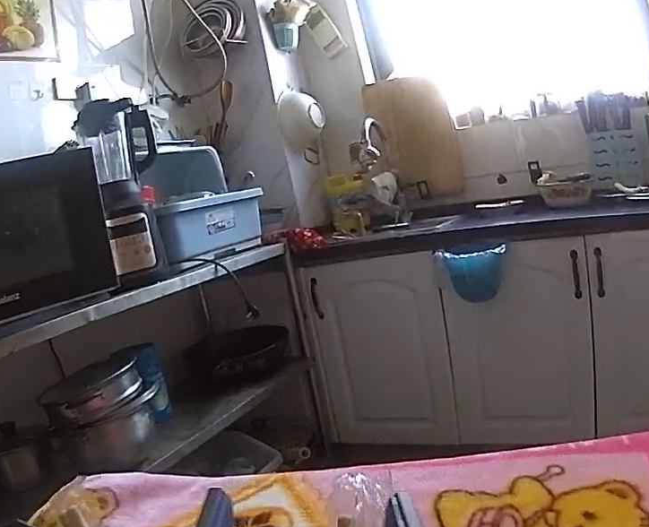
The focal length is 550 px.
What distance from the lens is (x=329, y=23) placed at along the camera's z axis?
6.667ft

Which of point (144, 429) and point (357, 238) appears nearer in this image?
point (144, 429)

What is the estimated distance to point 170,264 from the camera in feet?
4.24

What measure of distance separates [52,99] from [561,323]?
1.51 metres

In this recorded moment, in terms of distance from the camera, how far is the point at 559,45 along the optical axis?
179.4 centimetres

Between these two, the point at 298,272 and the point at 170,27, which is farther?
the point at 170,27

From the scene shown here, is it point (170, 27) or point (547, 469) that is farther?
point (170, 27)

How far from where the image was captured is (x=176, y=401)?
137.4cm

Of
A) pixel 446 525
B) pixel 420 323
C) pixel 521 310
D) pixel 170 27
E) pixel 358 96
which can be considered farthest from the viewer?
pixel 358 96

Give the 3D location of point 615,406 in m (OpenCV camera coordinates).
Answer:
(0.796, 0.354, 1.312)

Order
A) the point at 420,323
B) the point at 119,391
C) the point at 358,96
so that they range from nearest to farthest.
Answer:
the point at 119,391 → the point at 420,323 → the point at 358,96

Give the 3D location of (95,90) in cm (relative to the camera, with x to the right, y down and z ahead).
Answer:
(-67.9, -55.2, 152.5)

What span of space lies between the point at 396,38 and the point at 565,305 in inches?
50.40

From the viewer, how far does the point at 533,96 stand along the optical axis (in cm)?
182.4

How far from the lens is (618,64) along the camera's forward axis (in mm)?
1705

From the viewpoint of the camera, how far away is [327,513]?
497 mm

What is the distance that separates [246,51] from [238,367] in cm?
114.1

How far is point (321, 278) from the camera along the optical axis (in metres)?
1.63

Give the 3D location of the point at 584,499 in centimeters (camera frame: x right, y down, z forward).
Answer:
(23.9, 20.3, 42.5)

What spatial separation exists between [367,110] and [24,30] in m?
1.22

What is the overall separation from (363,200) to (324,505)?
1.48 meters

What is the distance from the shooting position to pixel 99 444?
969 millimetres

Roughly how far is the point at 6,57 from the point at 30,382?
87.4 cm
